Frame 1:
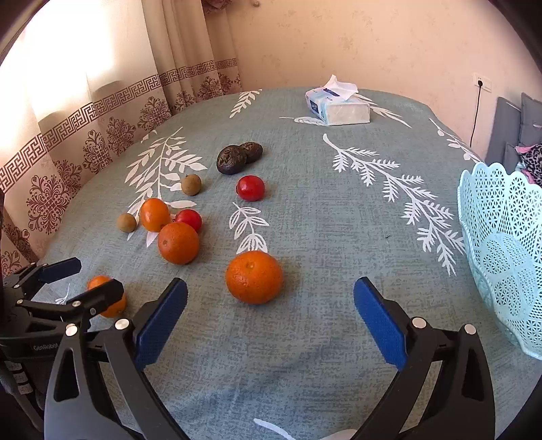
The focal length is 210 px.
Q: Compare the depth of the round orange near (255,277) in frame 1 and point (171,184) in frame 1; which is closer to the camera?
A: The round orange near (255,277) in frame 1.
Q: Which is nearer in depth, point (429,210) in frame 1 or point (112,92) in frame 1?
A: Point (429,210) in frame 1.
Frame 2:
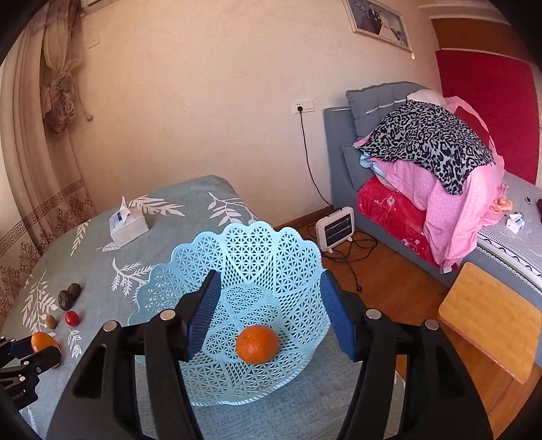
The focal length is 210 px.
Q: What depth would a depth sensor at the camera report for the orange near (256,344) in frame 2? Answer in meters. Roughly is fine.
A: Approx. 0.15 m.
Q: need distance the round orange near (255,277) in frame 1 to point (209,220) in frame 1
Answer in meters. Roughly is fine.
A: Approx. 0.11 m.
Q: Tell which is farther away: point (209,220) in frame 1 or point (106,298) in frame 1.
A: Point (209,220) in frame 1.
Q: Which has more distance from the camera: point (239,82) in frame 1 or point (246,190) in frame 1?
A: Point (239,82) in frame 1.
